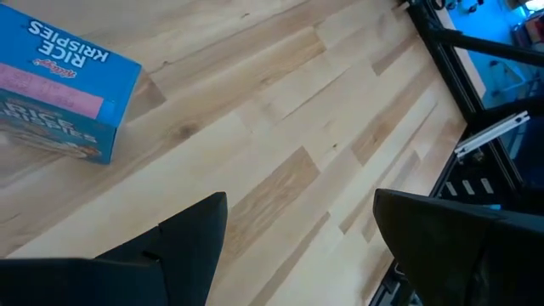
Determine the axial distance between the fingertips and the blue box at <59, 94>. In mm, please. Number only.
34

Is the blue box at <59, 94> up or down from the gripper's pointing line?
up

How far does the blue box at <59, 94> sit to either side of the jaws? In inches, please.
4.4 to the left

